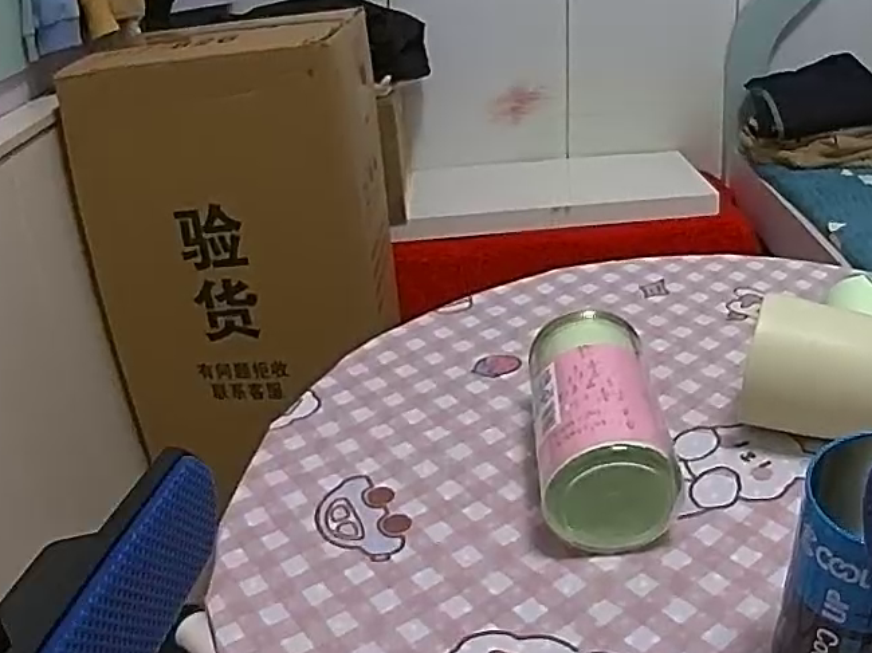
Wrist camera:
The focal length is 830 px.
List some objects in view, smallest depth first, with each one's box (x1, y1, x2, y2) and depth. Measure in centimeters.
1. pink green can: [530, 310, 680, 552], 35.8 cm
2. light green round lid: [543, 448, 679, 552], 36.4 cm
3. cardboard box: [55, 12, 398, 499], 109.9 cm
4. cardboard box: [374, 80, 409, 227], 155.9 cm

